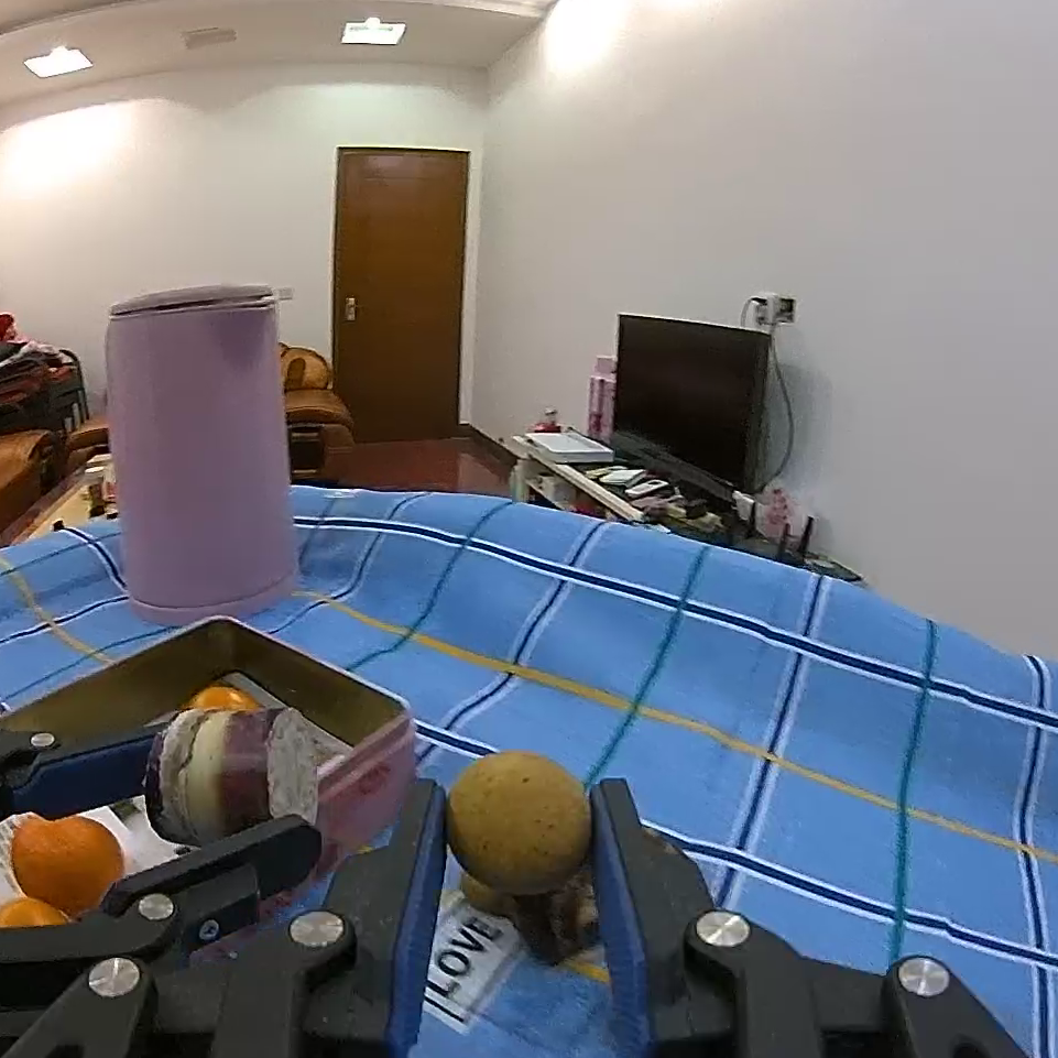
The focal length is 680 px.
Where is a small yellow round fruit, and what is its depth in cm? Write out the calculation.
Pixel: (517, 814)
Edge pixels: (519, 752), (519, 895)
Size in the image = 895 - 752 = 143 px
True size ≈ 2.5 cm
Depth = focal length × true size / size in the image = 680 × 2.5 / 143 = 11.9 cm
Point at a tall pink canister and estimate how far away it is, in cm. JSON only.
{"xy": [200, 442], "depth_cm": 39.4}
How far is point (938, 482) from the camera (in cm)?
125.6
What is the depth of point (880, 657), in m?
0.345
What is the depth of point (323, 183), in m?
3.538
